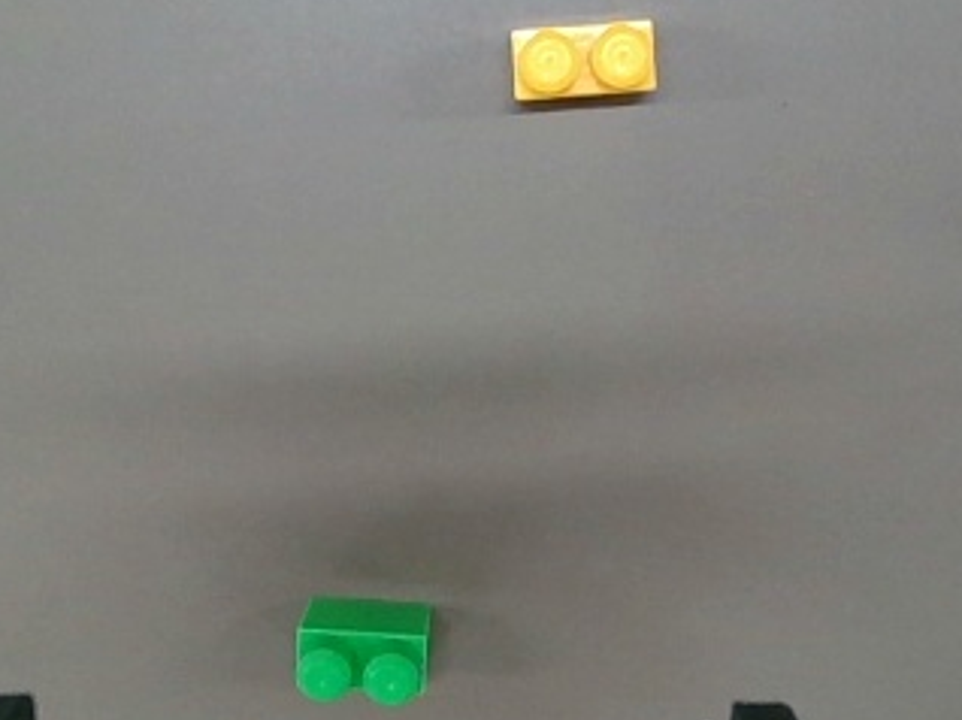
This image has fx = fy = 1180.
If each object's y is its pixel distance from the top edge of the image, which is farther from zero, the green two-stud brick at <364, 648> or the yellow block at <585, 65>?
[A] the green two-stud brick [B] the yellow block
[A]

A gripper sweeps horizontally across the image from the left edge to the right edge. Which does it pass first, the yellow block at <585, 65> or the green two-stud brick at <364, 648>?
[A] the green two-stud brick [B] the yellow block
[A]

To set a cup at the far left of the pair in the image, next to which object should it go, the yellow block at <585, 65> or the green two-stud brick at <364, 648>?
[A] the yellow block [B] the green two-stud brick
[B]

